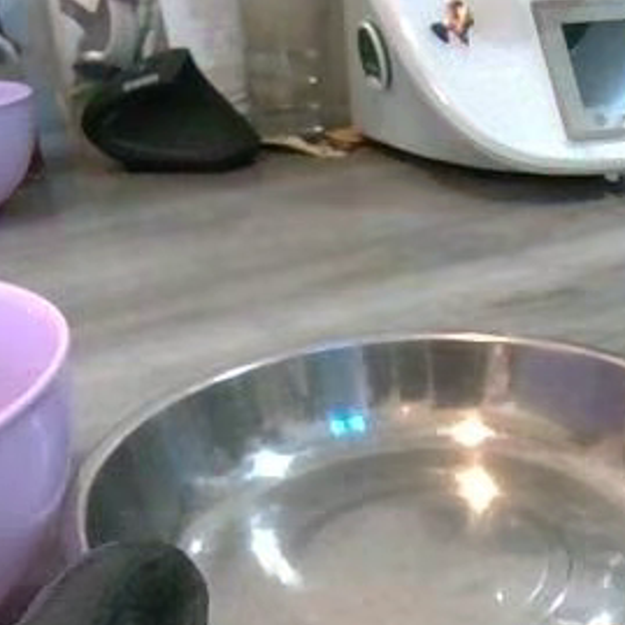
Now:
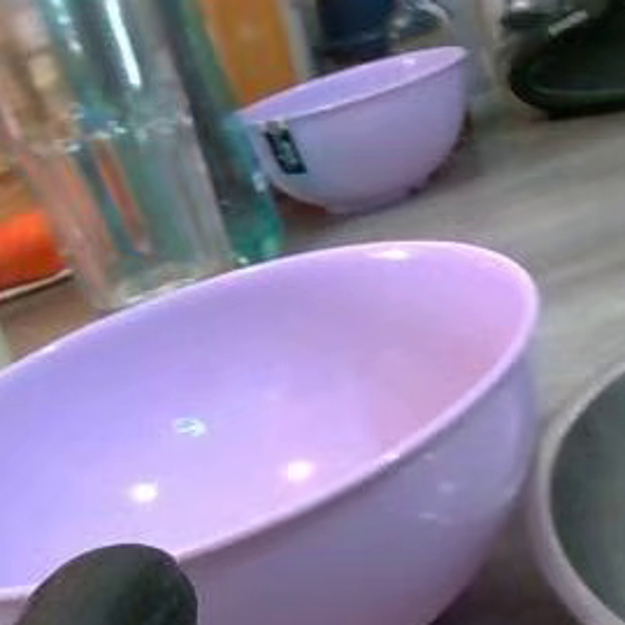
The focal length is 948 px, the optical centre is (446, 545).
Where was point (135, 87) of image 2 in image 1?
out of view
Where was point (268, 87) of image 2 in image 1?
out of view
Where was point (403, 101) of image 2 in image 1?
out of view
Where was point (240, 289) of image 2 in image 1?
out of view
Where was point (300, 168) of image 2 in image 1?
out of view
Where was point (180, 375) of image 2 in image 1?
out of view
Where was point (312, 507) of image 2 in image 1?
out of view
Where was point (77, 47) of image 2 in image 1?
out of view
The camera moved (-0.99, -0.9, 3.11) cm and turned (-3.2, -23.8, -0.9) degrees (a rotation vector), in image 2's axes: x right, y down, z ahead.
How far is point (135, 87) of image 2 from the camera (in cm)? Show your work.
In image 1: out of view, so can't triangulate
Estimated depth ≈ 36.9 cm
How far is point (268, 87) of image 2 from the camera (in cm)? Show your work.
In image 1: out of view, so can't triangulate
Estimated depth ≈ 59.1 cm
